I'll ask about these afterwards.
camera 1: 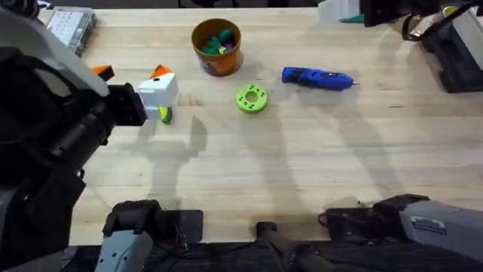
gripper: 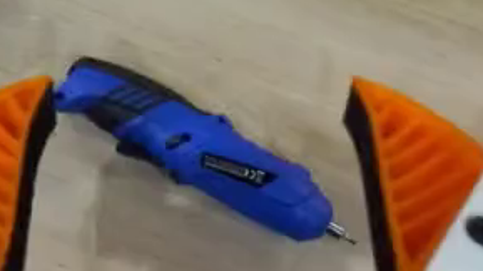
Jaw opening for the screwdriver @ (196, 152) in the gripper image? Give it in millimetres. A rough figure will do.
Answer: 51
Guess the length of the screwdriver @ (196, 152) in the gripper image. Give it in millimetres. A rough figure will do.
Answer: 199
